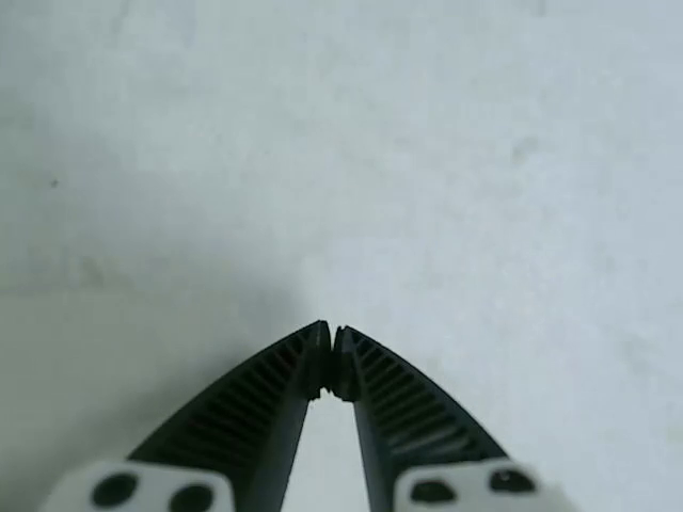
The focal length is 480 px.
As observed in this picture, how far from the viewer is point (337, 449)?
0.163 m

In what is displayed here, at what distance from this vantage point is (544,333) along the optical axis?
0.639 feet

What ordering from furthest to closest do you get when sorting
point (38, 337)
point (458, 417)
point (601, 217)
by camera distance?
point (601, 217), point (38, 337), point (458, 417)

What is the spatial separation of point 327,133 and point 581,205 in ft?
0.372

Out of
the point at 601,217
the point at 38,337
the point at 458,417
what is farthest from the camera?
the point at 601,217

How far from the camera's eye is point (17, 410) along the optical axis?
139mm

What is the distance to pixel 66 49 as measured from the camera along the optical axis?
0.156 m

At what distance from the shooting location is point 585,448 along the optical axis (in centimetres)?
19.4

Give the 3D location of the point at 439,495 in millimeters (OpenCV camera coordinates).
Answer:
(16, 38, 76)

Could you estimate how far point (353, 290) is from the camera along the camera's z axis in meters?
0.174

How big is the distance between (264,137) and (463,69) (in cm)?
8.8

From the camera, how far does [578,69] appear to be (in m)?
0.214

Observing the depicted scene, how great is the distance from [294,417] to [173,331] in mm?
65

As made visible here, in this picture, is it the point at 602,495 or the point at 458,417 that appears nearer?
the point at 458,417

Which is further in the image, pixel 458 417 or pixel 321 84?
pixel 321 84

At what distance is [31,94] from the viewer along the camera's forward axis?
0.500 ft

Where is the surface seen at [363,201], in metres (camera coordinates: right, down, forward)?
(0.010, -0.018, 0.180)

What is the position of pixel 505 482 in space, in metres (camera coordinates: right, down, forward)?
(0.027, 0.037, 0.077)

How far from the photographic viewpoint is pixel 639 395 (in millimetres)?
204

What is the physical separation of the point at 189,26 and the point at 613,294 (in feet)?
0.646

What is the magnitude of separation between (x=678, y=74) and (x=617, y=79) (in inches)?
1.53

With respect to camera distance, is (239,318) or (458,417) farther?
(239,318)

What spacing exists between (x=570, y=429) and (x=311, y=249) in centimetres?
12.6
